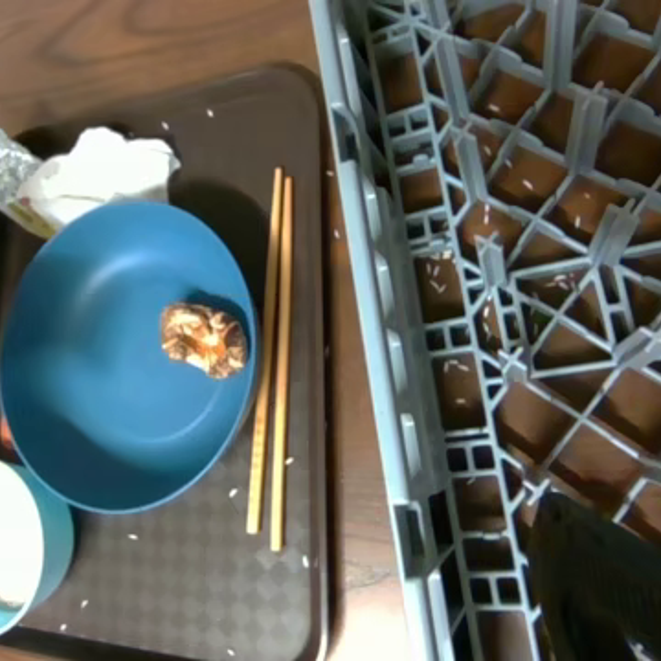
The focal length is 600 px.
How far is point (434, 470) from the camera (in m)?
0.29
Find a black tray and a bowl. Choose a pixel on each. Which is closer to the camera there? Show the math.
Black tray: pixel (190, 593), depth ≈ 38.8 cm
Bowl: pixel (123, 421), depth ≈ 42.9 cm
Depths: 38.8 < 42.9
Closer: black tray
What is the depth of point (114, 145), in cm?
44.9
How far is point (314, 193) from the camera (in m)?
0.39
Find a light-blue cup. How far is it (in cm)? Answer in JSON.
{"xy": [13, 515], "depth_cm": 41.9}
